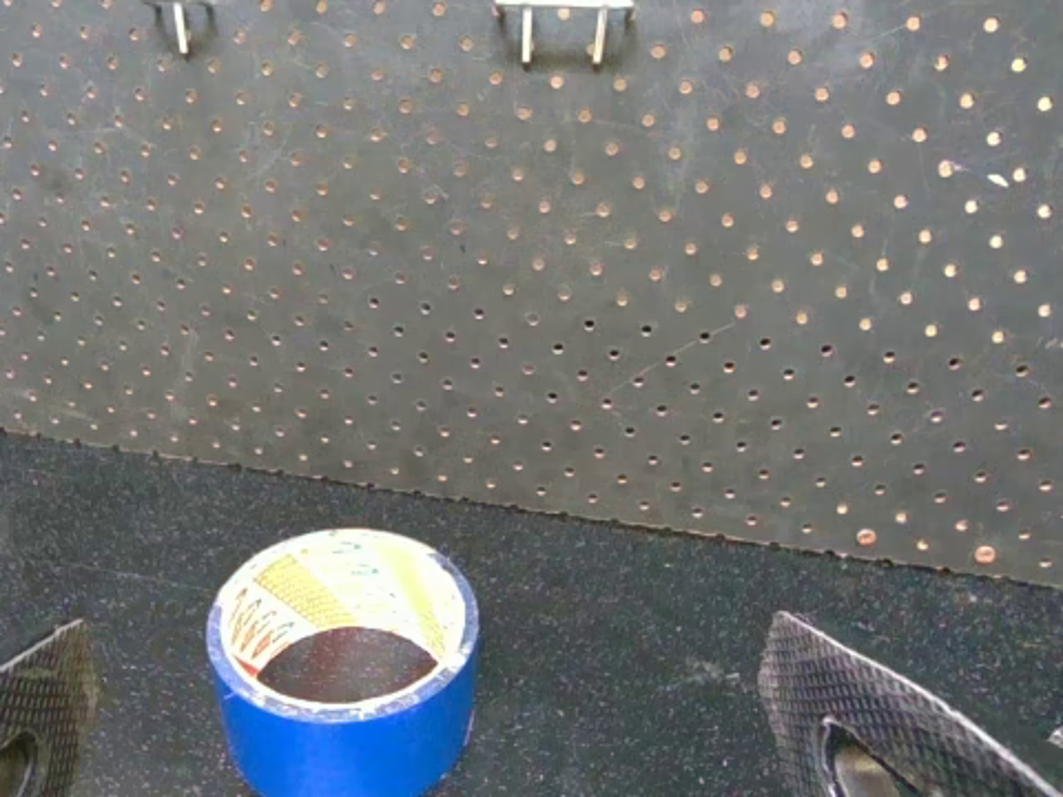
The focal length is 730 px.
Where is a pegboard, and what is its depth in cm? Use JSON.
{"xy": [703, 286], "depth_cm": 31.4}
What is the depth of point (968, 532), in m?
0.331
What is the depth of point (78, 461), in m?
0.410
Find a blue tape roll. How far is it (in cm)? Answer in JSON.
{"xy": [377, 744], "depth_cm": 22.1}
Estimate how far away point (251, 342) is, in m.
0.377
